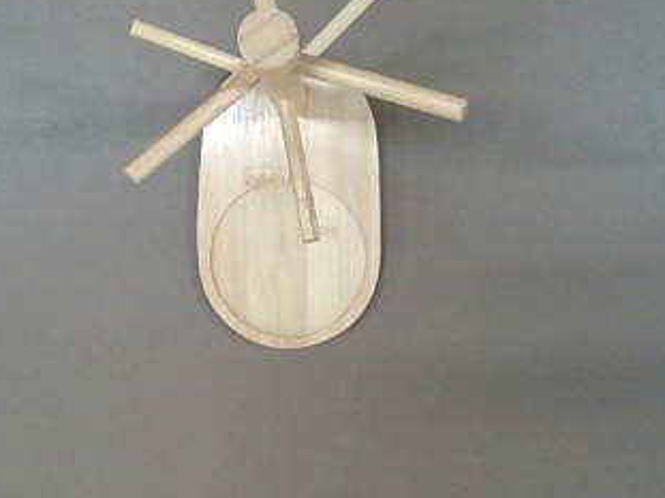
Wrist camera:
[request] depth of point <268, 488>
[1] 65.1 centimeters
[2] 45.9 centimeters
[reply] [1] 65.1 centimeters
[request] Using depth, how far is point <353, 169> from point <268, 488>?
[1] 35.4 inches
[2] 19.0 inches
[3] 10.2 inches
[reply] [3] 10.2 inches
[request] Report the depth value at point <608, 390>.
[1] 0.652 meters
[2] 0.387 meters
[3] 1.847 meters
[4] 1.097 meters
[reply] [1] 0.652 meters
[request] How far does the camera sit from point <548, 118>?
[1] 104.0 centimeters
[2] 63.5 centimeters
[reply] [2] 63.5 centimeters
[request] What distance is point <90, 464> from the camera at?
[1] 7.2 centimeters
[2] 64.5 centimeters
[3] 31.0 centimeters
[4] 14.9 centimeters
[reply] [2] 64.5 centimeters
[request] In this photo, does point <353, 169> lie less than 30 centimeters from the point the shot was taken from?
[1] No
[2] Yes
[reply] [1] No
